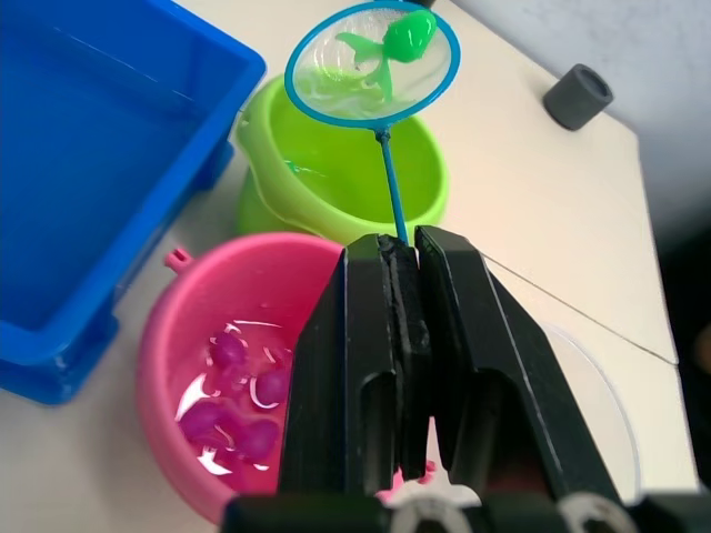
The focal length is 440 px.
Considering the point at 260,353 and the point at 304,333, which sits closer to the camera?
the point at 304,333

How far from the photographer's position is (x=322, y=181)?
283mm

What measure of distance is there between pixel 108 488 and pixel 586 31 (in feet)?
2.285

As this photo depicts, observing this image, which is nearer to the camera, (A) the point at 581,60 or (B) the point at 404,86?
(B) the point at 404,86

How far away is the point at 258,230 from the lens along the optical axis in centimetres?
22.9

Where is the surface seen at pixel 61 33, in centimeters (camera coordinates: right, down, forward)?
(-17.8, -13.8, 26.1)

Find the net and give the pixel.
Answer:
(372, 61)

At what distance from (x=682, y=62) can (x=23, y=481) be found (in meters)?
0.792

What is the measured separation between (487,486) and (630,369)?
1.277 feet

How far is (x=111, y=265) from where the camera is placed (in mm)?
155

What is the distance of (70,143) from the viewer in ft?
0.778

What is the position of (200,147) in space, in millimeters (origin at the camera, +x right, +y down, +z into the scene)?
(-69, -51, 194)

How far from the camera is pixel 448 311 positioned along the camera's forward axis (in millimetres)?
63

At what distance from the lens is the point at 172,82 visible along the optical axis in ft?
0.874

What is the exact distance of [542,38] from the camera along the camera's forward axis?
58.4 centimetres

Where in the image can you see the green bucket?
(339, 179)

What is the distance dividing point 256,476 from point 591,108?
539 millimetres

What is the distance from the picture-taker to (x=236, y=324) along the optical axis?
21.6 cm

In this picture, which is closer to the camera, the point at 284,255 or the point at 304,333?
the point at 304,333
